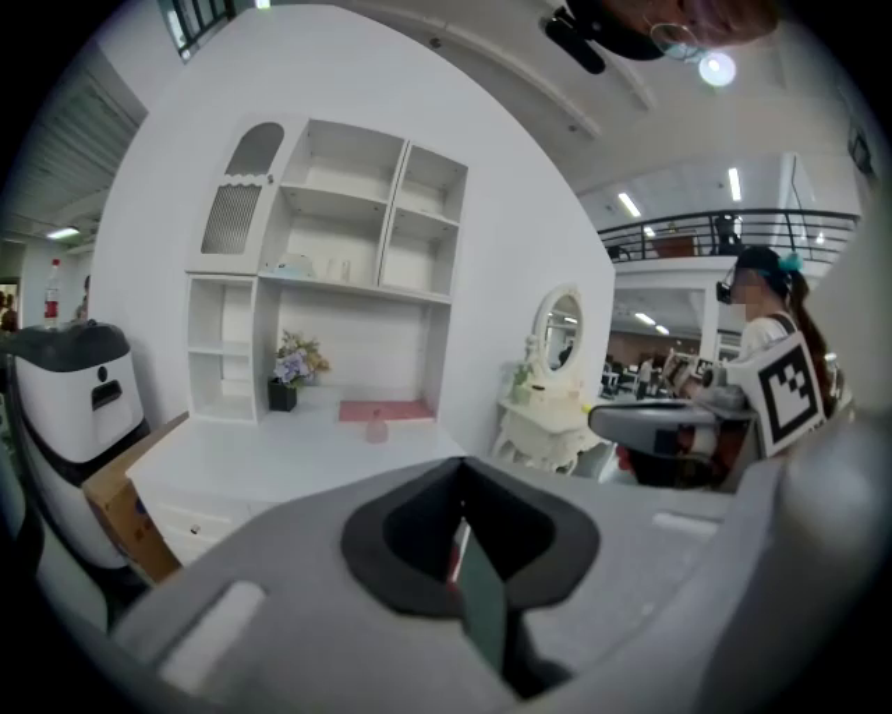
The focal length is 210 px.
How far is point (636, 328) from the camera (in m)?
3.61
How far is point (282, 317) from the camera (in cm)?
76.6
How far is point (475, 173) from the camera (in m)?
0.92
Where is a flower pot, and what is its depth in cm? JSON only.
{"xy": [286, 373], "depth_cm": 66.7}
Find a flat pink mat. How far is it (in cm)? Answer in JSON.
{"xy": [388, 412], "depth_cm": 90.8}
